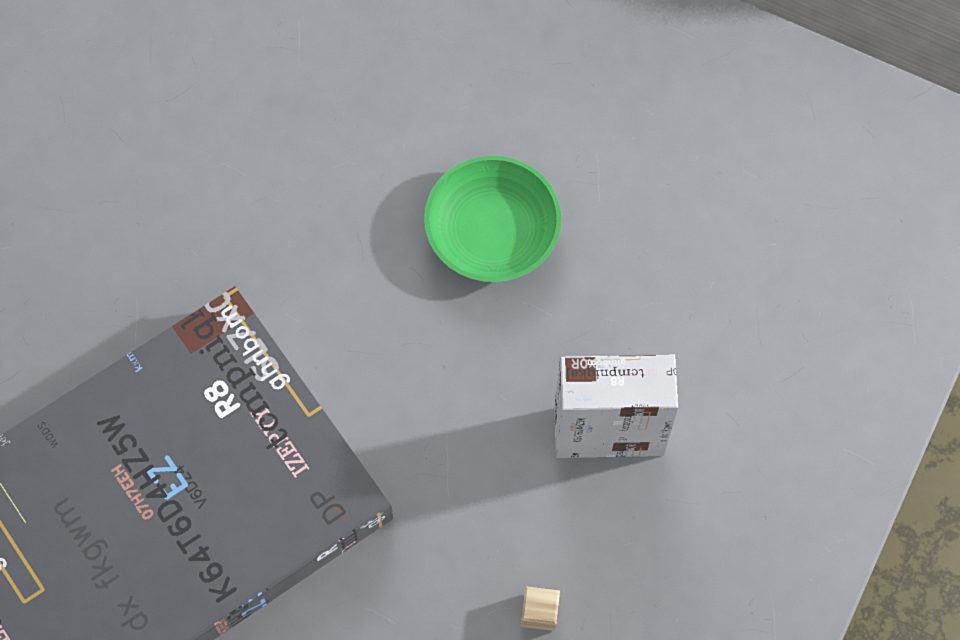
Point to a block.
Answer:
(540, 608)

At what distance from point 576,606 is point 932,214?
342 millimetres

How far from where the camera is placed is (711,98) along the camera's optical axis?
1.39 m

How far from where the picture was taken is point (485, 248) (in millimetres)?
1352

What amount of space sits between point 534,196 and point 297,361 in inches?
7.18

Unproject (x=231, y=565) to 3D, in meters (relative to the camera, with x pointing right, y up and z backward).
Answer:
(-0.145, -0.143, -1.254)

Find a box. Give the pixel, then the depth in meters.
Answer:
[615, 405], 1.219 meters

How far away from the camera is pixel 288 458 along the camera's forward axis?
127.7cm

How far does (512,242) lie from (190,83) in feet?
0.78

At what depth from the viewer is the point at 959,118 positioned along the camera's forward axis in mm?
1389

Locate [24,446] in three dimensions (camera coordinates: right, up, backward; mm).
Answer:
(-271, -75, -1279)

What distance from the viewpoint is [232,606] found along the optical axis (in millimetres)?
1246

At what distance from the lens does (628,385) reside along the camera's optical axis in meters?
1.22

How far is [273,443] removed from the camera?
1.28 m

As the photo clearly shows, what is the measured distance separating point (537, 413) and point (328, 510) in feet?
0.48

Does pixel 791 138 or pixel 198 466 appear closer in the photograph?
pixel 198 466

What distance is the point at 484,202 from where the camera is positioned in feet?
4.47

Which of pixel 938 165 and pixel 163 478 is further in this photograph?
pixel 938 165
